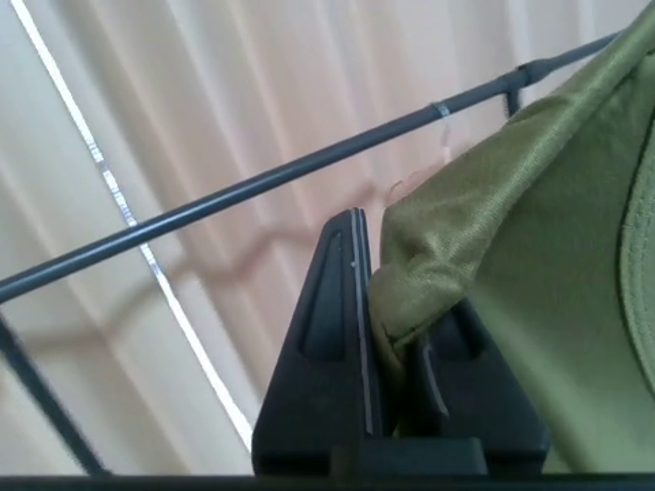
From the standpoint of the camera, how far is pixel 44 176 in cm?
62.4

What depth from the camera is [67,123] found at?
0.610m

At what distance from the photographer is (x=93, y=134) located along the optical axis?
627 millimetres

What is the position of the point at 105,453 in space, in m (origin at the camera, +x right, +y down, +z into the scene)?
(-0.365, 0.344, 0.751)

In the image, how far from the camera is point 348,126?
2.585 feet

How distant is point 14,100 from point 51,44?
0.282 feet

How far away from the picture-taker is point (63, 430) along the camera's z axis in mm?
539

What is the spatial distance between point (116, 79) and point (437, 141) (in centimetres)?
56.3

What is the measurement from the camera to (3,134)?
1.951 feet

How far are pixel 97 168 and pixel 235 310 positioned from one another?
32.8cm

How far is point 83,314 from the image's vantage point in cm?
70.8

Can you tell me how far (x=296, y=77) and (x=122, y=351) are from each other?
53.2 cm

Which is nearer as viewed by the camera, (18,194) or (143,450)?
(18,194)

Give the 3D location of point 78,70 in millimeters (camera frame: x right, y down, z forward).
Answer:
(-324, -229, 595)

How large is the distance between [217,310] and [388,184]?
383 mm

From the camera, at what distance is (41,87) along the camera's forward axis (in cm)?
58.8

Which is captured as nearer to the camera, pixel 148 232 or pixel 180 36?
pixel 148 232

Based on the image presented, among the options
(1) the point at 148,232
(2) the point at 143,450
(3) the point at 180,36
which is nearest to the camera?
(1) the point at 148,232

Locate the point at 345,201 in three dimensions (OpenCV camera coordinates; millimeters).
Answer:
(34, -82, 824)

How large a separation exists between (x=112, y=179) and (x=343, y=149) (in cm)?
33.3

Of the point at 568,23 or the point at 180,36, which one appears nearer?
the point at 180,36

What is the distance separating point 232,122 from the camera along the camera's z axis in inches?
28.19

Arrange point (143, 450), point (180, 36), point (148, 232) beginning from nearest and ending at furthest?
point (148, 232) → point (180, 36) → point (143, 450)
